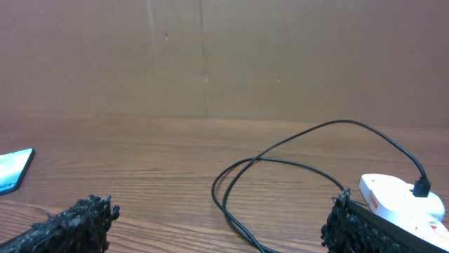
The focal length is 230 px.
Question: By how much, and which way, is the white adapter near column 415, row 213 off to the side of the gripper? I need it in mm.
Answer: It comes to 215 mm right.

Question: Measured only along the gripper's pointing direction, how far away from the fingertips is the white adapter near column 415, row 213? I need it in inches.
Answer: Approx. 4.7 in.

